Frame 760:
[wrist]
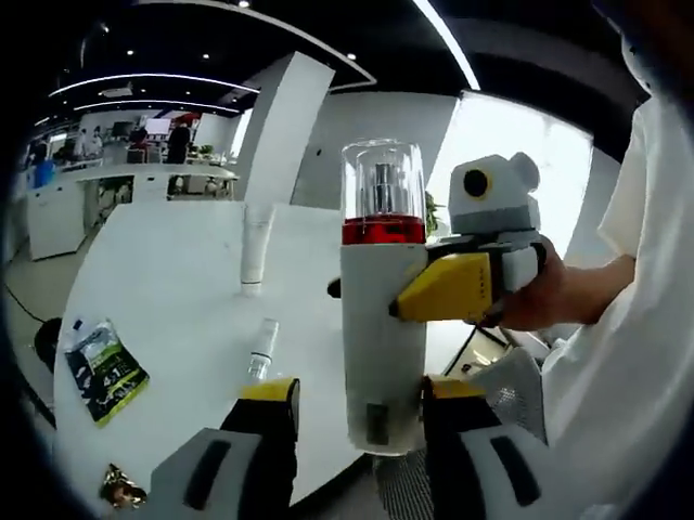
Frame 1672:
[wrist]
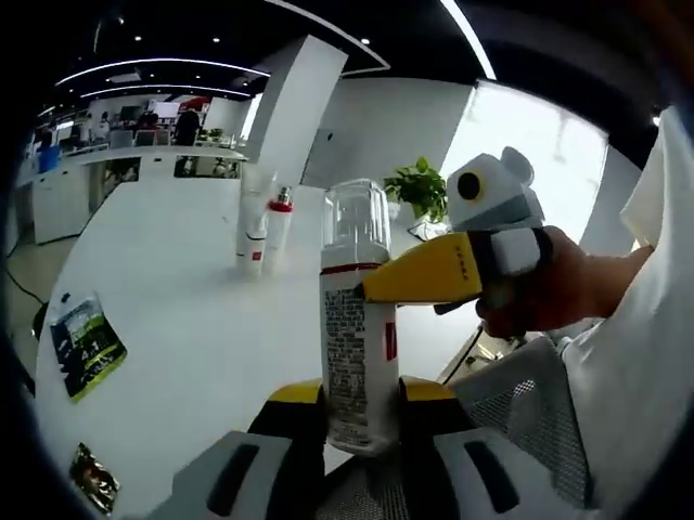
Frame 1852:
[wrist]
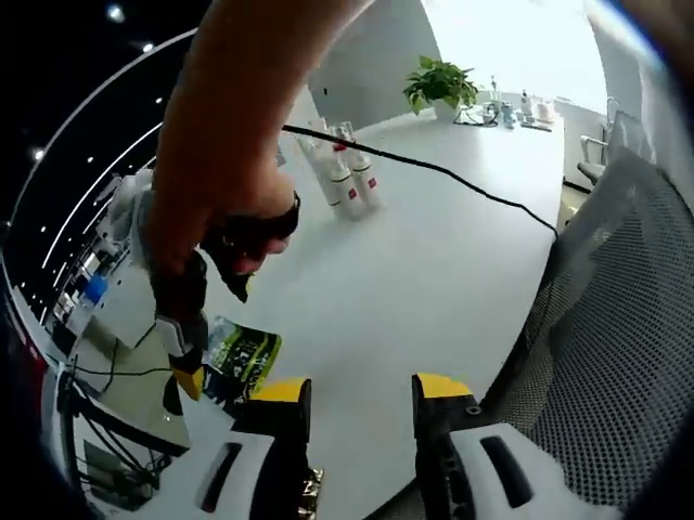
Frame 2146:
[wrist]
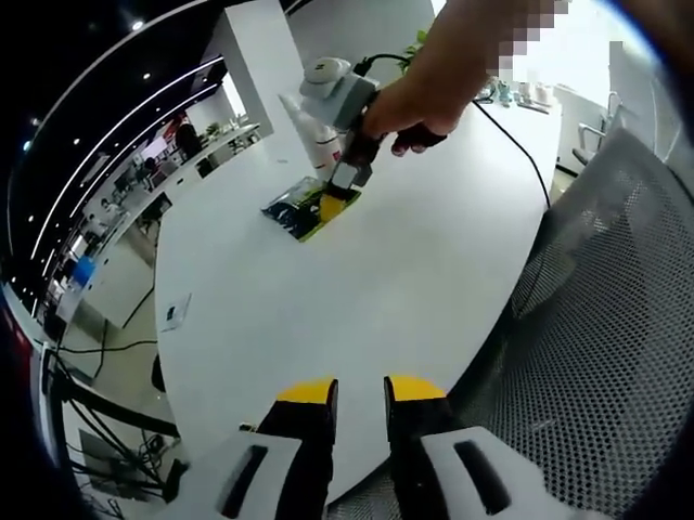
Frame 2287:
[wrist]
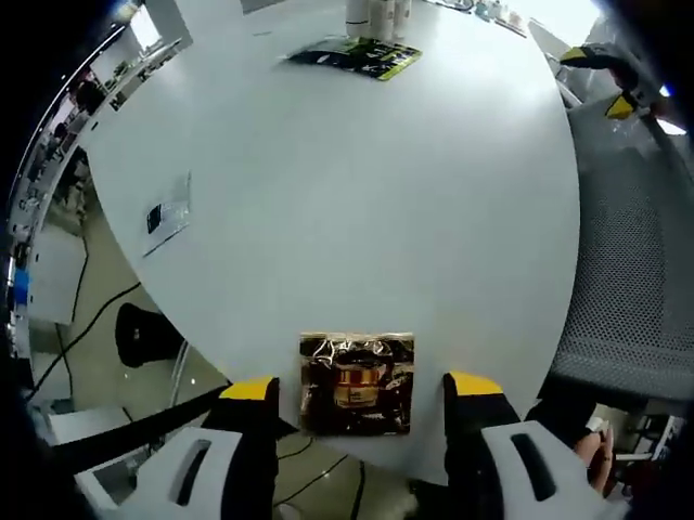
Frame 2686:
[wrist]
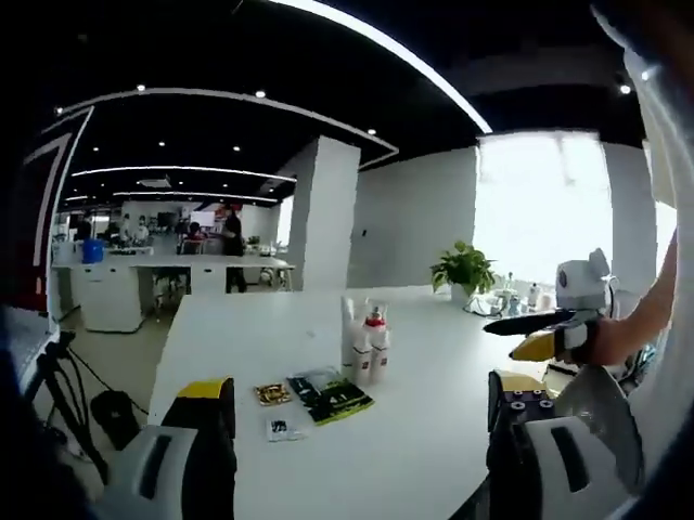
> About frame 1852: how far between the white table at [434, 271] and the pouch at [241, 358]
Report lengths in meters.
0.261
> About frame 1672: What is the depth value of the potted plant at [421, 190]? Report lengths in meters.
1.059
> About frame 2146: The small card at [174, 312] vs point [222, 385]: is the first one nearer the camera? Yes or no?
no
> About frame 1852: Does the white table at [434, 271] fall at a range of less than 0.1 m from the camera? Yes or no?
no
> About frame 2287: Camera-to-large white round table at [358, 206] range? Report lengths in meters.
0.139
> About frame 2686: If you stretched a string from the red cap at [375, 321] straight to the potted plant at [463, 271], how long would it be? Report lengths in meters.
0.888
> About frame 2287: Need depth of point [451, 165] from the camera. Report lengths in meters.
0.146
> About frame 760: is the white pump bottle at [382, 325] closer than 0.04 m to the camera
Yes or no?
no
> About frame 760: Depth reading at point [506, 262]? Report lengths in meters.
0.097
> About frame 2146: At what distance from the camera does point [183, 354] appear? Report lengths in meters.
0.223
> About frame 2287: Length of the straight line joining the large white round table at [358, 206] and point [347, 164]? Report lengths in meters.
0.035
